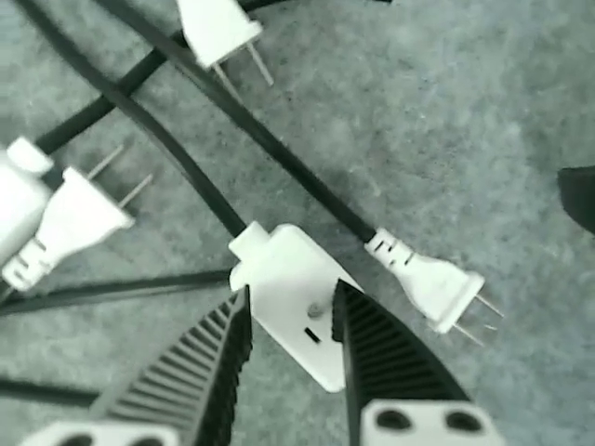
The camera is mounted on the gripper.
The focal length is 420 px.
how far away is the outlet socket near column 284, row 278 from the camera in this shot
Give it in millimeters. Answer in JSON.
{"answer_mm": 121}
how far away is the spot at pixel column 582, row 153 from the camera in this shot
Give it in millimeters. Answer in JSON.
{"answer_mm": 157}
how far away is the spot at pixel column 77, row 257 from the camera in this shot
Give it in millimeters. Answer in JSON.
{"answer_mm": 136}
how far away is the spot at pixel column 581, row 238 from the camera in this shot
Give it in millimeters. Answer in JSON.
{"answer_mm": 158}
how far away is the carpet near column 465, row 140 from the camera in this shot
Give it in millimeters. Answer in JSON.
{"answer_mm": 151}
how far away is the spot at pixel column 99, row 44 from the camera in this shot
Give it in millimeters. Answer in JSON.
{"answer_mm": 135}
